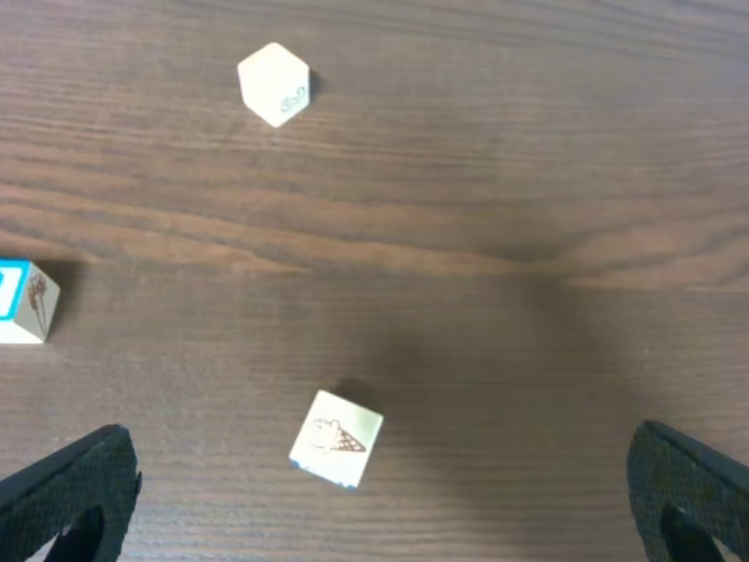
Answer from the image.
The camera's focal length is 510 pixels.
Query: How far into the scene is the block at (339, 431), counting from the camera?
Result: 0.209 meters
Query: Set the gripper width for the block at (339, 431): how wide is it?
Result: 0.030 meters
